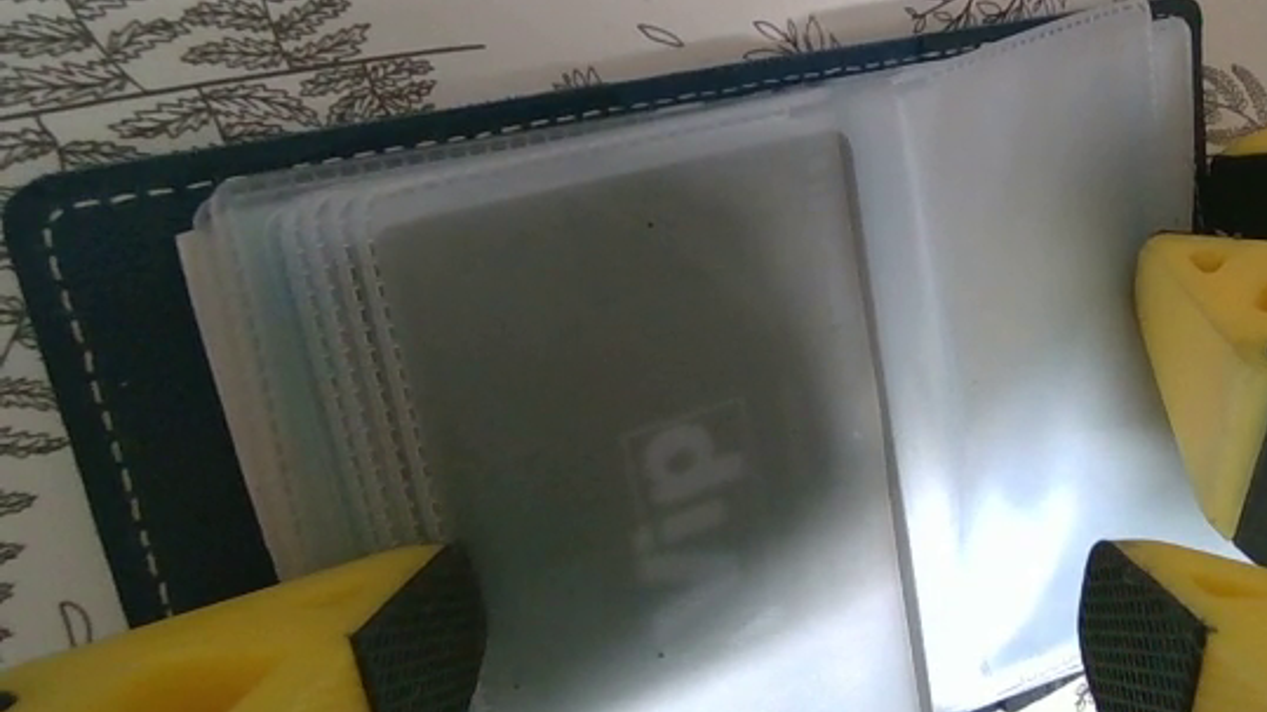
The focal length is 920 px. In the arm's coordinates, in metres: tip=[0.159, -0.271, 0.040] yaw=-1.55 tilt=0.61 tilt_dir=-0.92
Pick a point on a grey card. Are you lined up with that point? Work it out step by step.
Grey card: at (659, 461)
Spot straight below the gripper: (697, 520)
Offset right in the image ≈ -0.005 m
Offset up in the image ≈ 0.008 m
Image right, in the arm's axes = (cos(yaw), sin(yaw)) = (cos(-1.55), sin(-1.55)) = (0.021, -1.000)
Image up, in the arm's axes = (-sin(yaw), cos(yaw)) = (1.000, 0.021)
Move = offset right * image right + offset up * image up = -0.005 * (0.021, -1.000) + 0.008 * (1.000, 0.021) = (0.008, 0.005) m
Target = tip + move = (0.159, -0.271) + (0.008, 0.005) = (0.167, -0.266) m
Distance to move = sqrt(0.008^2 + 0.005^2) = 0.009 m
Lined up (within 0.02 m)? 0.009 < 0.02, so yes
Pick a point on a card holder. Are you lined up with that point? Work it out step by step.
Card holder: at (95, 370)
Spot straight below the gripper: (697, 520)
Offset right in the image ≈ -0.059 m
Offset up in the image ≈ 0.024 m
Image right, in the arm's axes = (cos(yaw), sin(yaw)) = (cos(-1.55), sin(-1.55)) = (0.021, -1.000)
Image up, in the arm's axes = (-sin(yaw), cos(yaw)) = (1.000, 0.021)
Move = offset right * image right + offset up * image up = -0.059 * (0.021, -1.000) + 0.024 * (1.000, 0.021) = (0.023, 0.060) m
Target = tip + move = (0.159, -0.271) + (0.023, 0.060) = (0.182, -0.211) m
Distance to move = sqrt(0.023^2 + 0.060^2) = 0.064 m
Lined up (within 0.02 m)? 0.064 >= 0.02, so no
